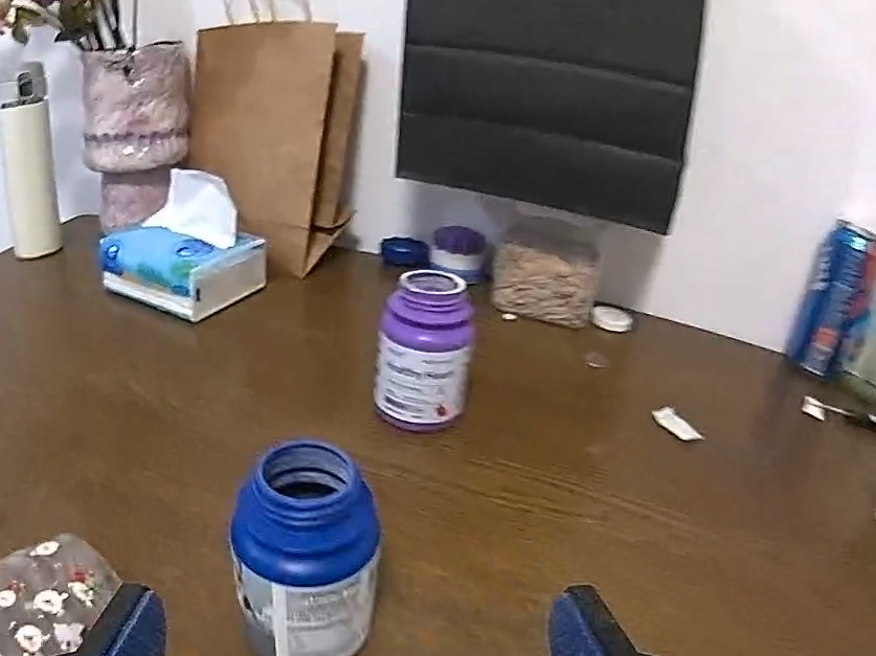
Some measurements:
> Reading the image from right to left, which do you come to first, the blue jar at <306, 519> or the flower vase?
The blue jar
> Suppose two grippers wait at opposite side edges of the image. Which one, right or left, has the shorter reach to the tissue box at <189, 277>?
Left
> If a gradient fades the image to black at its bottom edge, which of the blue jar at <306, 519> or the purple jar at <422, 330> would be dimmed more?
The blue jar
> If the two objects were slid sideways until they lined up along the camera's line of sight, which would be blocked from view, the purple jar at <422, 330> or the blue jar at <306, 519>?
The purple jar
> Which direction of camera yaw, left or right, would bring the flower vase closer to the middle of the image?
Left
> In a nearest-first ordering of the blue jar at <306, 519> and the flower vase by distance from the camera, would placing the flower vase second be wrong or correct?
Correct
